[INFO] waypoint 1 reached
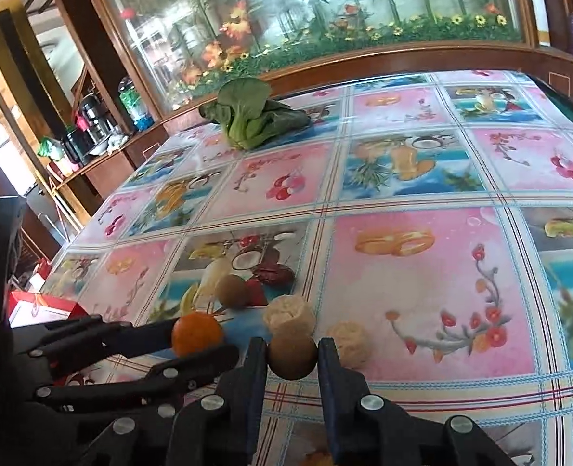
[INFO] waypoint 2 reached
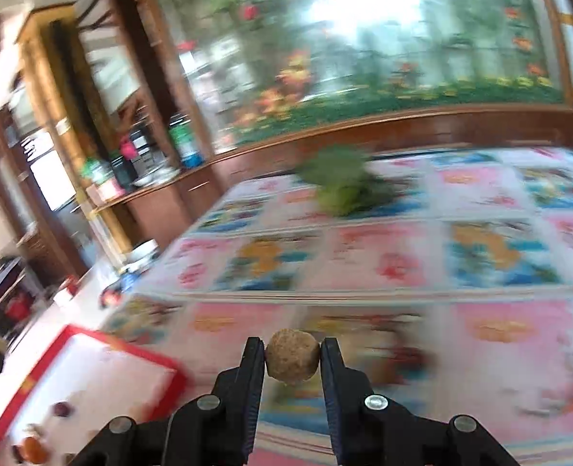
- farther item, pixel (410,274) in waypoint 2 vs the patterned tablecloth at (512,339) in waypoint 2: pixel (410,274) in waypoint 2
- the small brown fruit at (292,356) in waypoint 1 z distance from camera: 0.10 meters
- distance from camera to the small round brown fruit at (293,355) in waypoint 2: 0.11 meters
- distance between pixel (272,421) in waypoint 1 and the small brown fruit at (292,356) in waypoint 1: 0.05 meters
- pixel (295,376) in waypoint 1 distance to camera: 0.11 meters
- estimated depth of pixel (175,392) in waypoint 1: 0.10 meters
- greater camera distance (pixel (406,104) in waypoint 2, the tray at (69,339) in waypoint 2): pixel (406,104) in waypoint 2
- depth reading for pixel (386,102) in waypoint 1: 0.37 meters
